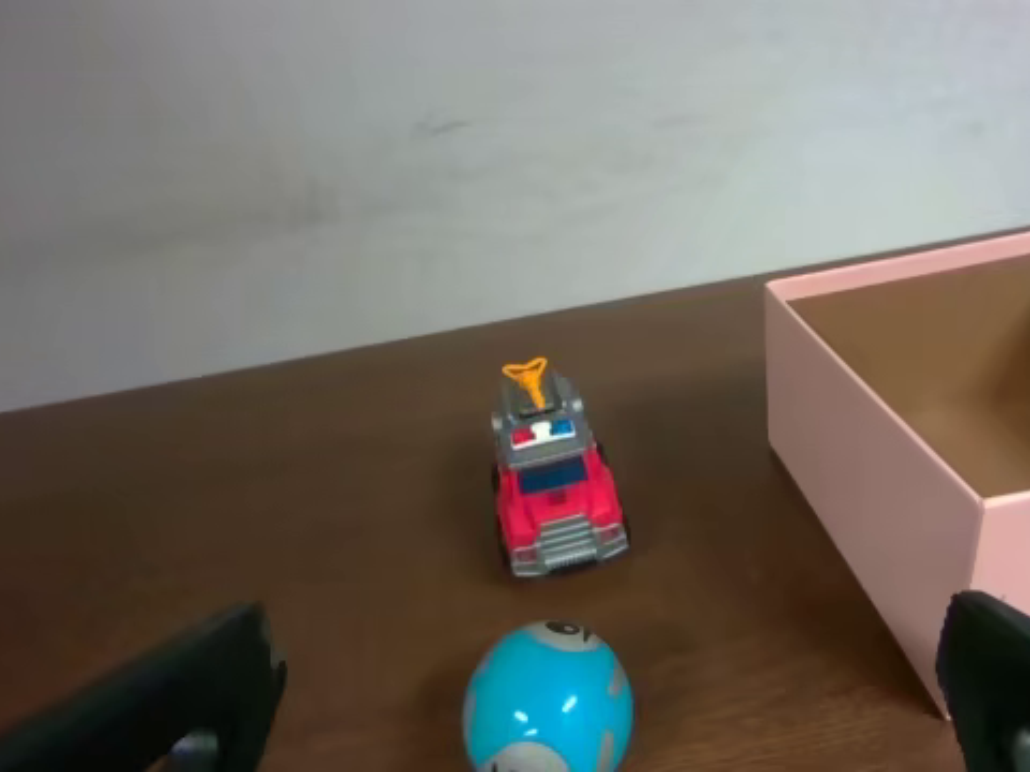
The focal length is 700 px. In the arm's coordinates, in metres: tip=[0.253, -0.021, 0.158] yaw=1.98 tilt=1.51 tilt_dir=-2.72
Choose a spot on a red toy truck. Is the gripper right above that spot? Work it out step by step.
Red toy truck: at (552, 498)
Where the gripper would land: below the image
Error right in the image ≈ -0.047 m
Error up in the image ≈ 0.197 m
Image right, in the arm's axes = (cos(yaw), sin(yaw)) = (cos(1.98), sin(1.98)) = (-0.398, 0.917)
Image up, in the arm's axes = (-sin(yaw), cos(yaw)) = (-0.917, -0.398)
Move = error right × image right + error up × image up = -0.047 × (-0.398, 0.917) + 0.197 × (-0.917, -0.398) = (-0.162, -0.122) m
New position = tip + move = (0.253, -0.021) + (-0.162, -0.122) = (0.091, -0.143) m
Distance to move = √((-0.162)² + (-0.122)²) = 0.203 m
Lined up (within 0.02 m)? 0.203 ≥ 0.02, so no
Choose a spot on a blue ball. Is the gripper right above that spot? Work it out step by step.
Blue ball: at (546, 702)
Where the gripper would land: below the image
Error right in the image ≈ -0.037 m
Error up in the image ≈ 0.079 m
Image right, in the arm's axes = (cos(yaw), sin(yaw)) = (cos(1.98), sin(1.98)) = (-0.398, 0.917)
Image up, in the arm's axes = (-sin(yaw), cos(yaw)) = (-0.917, -0.398)
Move = error right × image right + error up × image up = -0.037 × (-0.398, 0.917) + 0.079 × (-0.917, -0.398) = (-0.058, -0.065) m
New position = tip + move = (0.253, -0.021) + (-0.058, -0.065) = (0.195, -0.086) m
Distance to move = √((-0.058)² + (-0.065)²) = 0.087 m
Lined up (within 0.02 m)? 0.087 ≥ 0.02, so no
